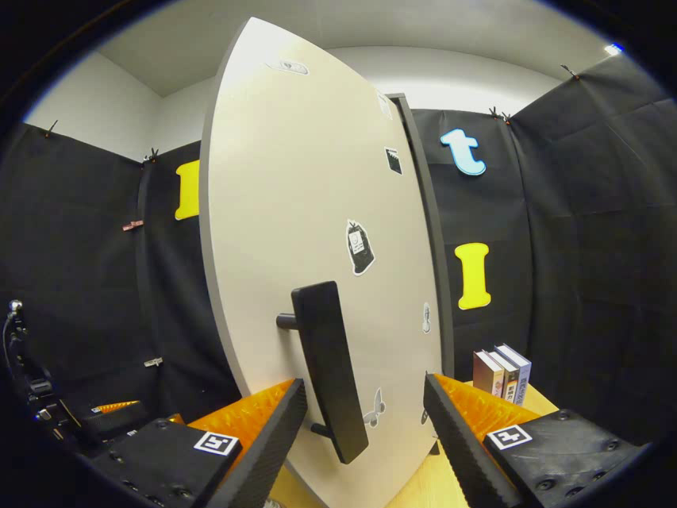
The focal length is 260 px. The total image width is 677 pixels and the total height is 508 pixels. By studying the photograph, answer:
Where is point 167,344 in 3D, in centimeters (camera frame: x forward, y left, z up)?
(83.5, 73.0, -41.4)

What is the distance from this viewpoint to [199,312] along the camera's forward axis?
35.14 inches

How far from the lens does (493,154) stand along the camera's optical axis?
0.945 metres

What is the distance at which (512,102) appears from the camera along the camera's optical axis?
978 mm

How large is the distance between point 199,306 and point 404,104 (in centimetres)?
101.2

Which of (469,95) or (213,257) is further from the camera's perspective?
(469,95)

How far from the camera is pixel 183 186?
92.5 cm

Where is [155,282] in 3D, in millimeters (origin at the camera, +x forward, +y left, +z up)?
(857, 769, -120)

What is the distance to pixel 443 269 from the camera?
1.231ft

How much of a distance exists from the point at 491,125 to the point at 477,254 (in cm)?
76.7

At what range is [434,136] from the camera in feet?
3.194

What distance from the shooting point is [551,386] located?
68.4 centimetres

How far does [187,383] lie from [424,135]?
1625 millimetres

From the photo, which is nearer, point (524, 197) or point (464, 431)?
point (464, 431)

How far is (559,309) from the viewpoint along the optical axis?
0.730m

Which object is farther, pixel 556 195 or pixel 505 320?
pixel 505 320

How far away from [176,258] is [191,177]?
395 millimetres

